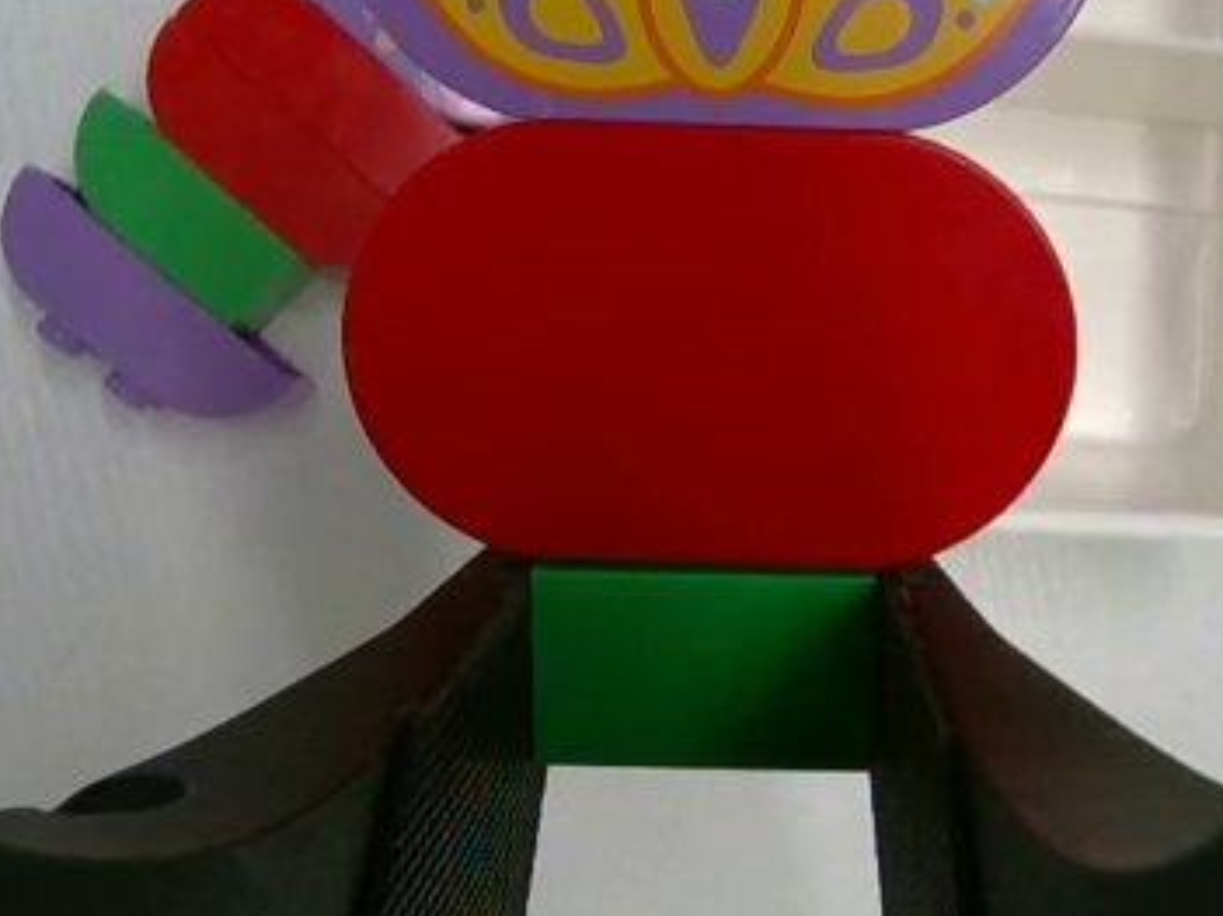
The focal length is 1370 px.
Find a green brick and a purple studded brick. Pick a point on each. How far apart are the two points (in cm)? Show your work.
Green brick: at (695, 670), depth ≈ 12.3 cm
Purple studded brick: at (168, 356), depth ≈ 25.8 cm
Gap across the image ≈ 11.2 cm
Depth gap = 25.8 - 12.3 = 13.5 cm
Distance = √(gap across the image² + depth gap²) = √(11.2² + 13.5²) = 17.5 cm
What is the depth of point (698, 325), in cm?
11.6
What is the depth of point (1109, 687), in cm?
32.6
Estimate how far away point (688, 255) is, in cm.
11.4
